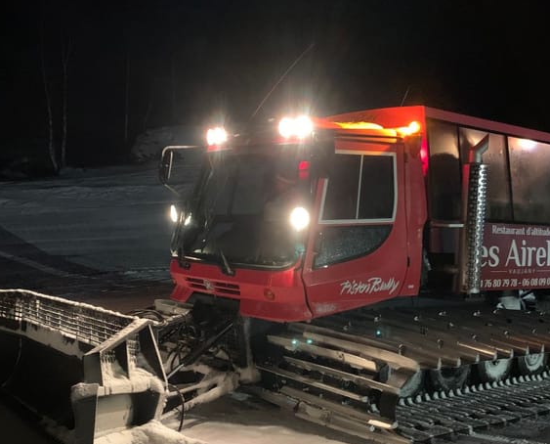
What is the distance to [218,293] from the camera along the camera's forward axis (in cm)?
623

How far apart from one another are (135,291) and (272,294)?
7660mm

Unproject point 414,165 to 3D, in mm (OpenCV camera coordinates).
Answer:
(1391, -559, 6415)

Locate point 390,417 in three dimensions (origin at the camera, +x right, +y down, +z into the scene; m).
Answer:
(0.94, 1.58, 5.22)

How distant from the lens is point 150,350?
14.7 feet

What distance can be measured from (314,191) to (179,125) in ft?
101

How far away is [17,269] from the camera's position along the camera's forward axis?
15.1 m

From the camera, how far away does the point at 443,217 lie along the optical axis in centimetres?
659

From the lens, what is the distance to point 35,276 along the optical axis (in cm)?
1433

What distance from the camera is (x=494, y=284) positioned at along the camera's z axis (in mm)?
7172

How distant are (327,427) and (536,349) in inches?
89.1

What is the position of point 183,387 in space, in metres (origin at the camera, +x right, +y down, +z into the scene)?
(-0.85, 1.53, 5.99)

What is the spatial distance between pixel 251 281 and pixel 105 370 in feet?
6.41

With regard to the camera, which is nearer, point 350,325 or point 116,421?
point 116,421

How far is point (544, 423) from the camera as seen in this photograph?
6.13 meters

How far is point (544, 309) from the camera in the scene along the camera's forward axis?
875cm

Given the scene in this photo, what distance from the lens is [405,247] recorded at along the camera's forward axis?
6.31 m

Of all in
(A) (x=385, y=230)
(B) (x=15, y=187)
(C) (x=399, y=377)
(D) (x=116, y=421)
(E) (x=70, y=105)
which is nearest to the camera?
(D) (x=116, y=421)

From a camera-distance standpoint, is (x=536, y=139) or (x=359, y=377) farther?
(x=536, y=139)

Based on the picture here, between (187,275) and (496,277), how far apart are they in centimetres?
343

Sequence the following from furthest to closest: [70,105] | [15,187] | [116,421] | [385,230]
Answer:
[70,105], [15,187], [385,230], [116,421]

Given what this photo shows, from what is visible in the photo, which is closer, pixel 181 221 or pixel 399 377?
pixel 399 377

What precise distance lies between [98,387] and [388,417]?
2.45 metres
